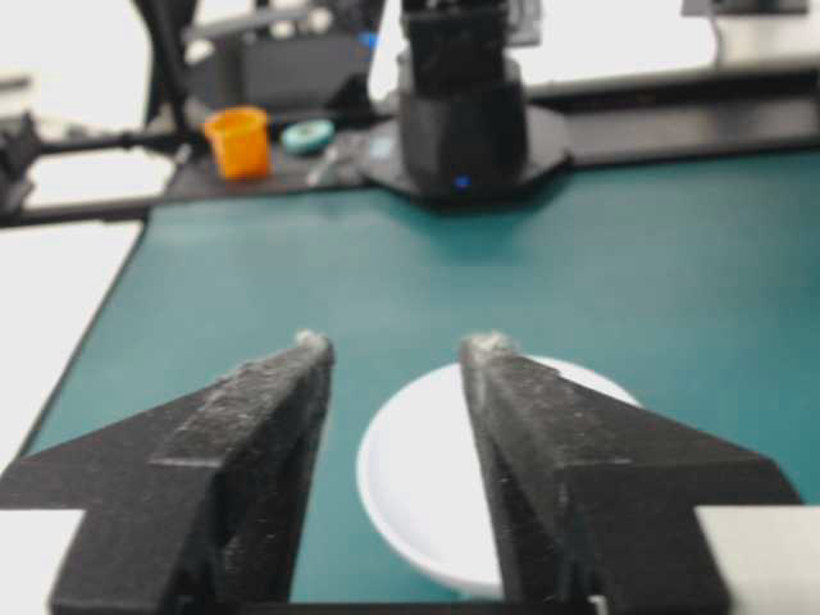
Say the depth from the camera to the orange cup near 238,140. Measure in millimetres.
839 millimetres
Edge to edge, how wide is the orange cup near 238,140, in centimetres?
6.1 centimetres
